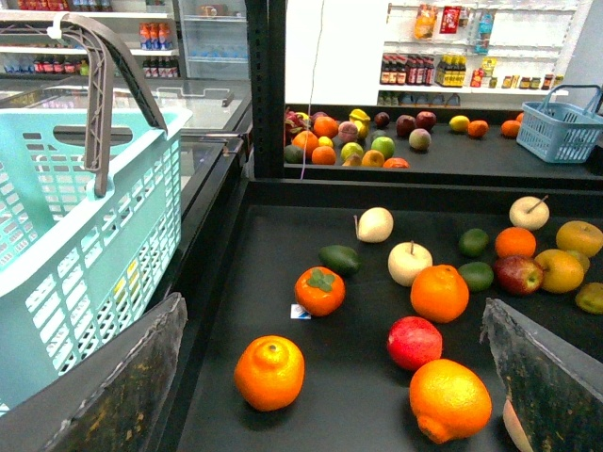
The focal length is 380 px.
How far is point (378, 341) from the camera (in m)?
0.61
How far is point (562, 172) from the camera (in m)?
1.26
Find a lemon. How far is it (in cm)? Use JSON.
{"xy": [459, 122], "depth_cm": 159.1}
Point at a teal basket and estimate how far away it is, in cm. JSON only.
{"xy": [85, 258], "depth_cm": 29.3}
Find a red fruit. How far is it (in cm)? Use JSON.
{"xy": [413, 339], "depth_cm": 54.1}
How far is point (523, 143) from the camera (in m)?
1.46
